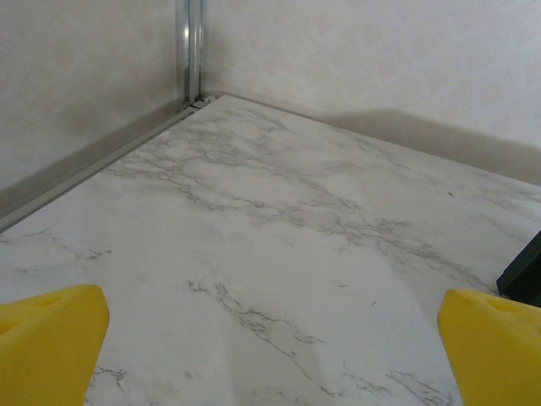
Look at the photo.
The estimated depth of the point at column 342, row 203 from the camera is 32.8 cm.
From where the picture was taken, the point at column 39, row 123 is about 31.9 cm away.
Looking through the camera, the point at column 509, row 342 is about 6.7 cm away.
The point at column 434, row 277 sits 26.5 cm from the camera.
